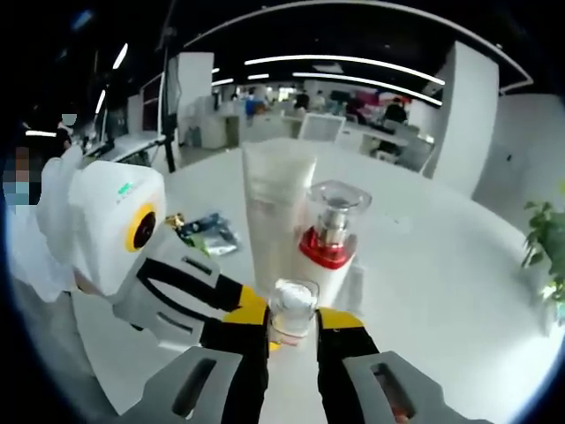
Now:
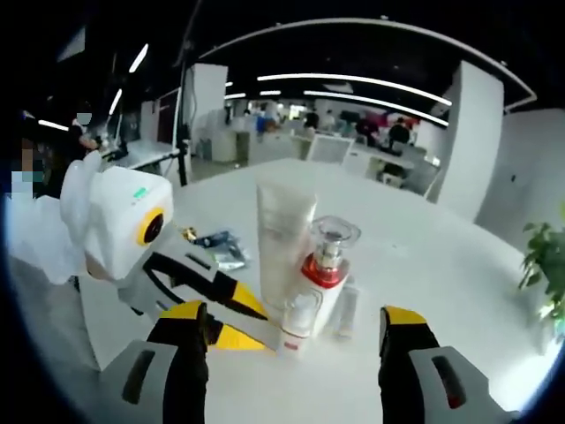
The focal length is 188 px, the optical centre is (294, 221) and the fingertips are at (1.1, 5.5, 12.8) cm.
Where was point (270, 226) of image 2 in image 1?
[260, 197]
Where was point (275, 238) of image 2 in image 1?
[267, 210]
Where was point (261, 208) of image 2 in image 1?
[248, 176]
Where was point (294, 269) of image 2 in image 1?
[291, 247]
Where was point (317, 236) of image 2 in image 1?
[319, 203]
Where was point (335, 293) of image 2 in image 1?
[342, 273]
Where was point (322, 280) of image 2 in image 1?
[326, 259]
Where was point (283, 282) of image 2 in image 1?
[279, 263]
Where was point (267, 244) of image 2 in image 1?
[258, 218]
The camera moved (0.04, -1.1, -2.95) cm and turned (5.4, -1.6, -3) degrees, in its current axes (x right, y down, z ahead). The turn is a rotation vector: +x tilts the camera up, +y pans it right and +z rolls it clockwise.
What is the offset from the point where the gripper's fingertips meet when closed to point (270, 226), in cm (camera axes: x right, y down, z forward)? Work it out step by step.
Same point in image 1: (260, 197)
Lens distortion: small
With the camera's turn undone = (260, 197) rotated by (-5.4, 1.6, 3) degrees = (266, 213)
Parallax in y = 213 − 226 = -13 px
Pixels from centre = 213 − 221 = -8 px
Depth = (focal length × move down − pixels from centre × move ahead) ÷ parallax = (188 × (-1.1) − (-8) × (-2.95)) ÷ (-13) = (-206.8 − 23.6) ÷ (-13) = -230.4 ÷ (-13) = 17.7 cm
Right of the camera = (x − centre x) × depth ÷ focal length = (270 − 294) × 17.7 ÷ 188 = -2.3 cm
Down from the camera = (y − centre y) × depth ÷ focal length = (226 − 221) × 17.7 ÷ 188 = 0.5 cm
From the fingertips = (right, down, depth) − fingertips = (-2.3, 0.5, 17.7) − (1.1, 5.5, 12.8) = (-3.4, -5.0, 4.9) cm
Between the fingers? no
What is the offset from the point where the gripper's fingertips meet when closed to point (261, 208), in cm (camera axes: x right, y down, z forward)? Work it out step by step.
Same point in image 1: (248, 176)
Lens distortion: small
With the camera's turn undone = (248, 176) rotated by (-5.4, 1.6, 3) degrees = (256, 192)
Parallax in y = 192 − 208 = -16 px
Pixels from centre = 192 − 221 = -29 px
Depth = (focal length × move down − pixels from centre × move ahead) ÷ parallax = (188 × (-1.1) − (-29) × (-2.95)) ÷ (-16) = (-206.8 − 85.55) ÷ (-16) = -292.35 ÷ (-16) = 18.3 cm
Right of the camera = (x − centre x) × depth ÷ focal length = (261 − 294) × 18.3 ÷ 188 = -3.2 cm
Down from the camera = (y − centre y) × depth ÷ focal length = (208 − 221) × 18.3 ÷ 188 = -1.3 cm
From the fingertips = (right, down, depth) − fingertips = (-3.2, -1.3, 18.3) − (1.1, 5.5, 12.8) = (-4.3, -6.8, 5.5) cm
Between the fingers? no
